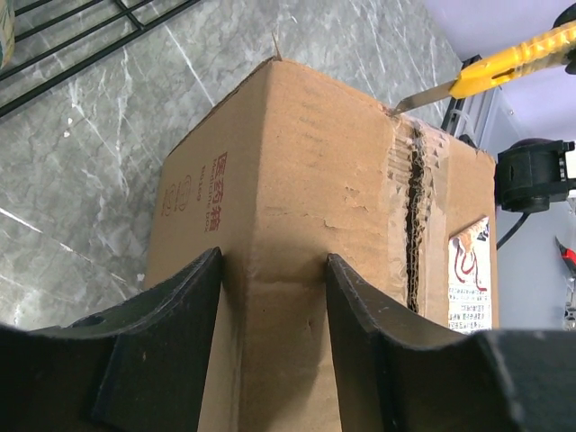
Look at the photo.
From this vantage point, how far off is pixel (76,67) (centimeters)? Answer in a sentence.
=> From where the picture was taken, pixel (76,67) is about 26.4 cm away.
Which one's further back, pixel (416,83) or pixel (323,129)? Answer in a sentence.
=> Between pixel (323,129) and pixel (416,83), the one that lies farther from the camera is pixel (416,83).
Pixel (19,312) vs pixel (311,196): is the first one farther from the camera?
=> Yes.
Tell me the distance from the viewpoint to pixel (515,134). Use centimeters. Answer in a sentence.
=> The camera sees pixel (515,134) at a depth of 71.0 cm.
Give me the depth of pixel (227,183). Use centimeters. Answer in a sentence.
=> The camera sees pixel (227,183) at a depth of 15.7 cm.
